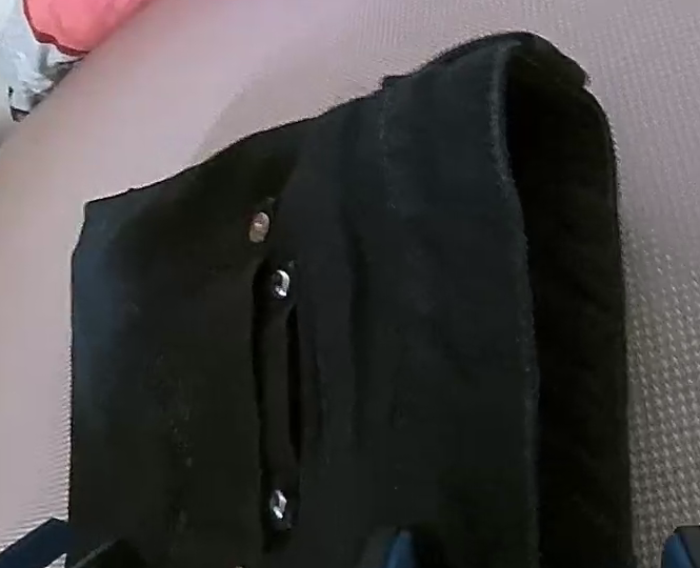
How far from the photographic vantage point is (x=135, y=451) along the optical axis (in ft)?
0.77

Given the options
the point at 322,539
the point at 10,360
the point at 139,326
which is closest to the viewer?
the point at 322,539

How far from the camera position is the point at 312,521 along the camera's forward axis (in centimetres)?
16.0

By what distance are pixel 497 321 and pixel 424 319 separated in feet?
0.06

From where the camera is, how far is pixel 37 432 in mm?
372

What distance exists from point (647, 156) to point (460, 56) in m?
0.07

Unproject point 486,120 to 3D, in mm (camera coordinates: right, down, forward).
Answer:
(29, -36, 139)

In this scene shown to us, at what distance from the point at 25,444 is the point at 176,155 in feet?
0.67

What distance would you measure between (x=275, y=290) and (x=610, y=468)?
0.354ft

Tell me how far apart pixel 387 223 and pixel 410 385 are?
0.04 metres

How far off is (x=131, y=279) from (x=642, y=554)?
0.21 m

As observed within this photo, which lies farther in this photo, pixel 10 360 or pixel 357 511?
pixel 10 360

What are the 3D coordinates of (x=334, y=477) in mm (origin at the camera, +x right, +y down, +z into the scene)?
(-5, 46, 155)

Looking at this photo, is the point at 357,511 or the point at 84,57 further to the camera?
the point at 84,57

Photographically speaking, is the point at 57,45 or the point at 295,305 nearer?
the point at 295,305

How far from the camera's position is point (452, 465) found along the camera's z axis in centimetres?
12.5

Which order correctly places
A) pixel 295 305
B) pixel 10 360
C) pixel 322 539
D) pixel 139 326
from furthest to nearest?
1. pixel 10 360
2. pixel 139 326
3. pixel 295 305
4. pixel 322 539

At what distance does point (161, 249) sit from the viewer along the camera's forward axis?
24.6cm

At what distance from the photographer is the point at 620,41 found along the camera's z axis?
0.21 meters

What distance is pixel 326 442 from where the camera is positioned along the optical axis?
0.16 metres

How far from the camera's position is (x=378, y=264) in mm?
156

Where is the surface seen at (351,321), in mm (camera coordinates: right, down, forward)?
(0, 9, 162)

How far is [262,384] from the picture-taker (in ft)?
0.62
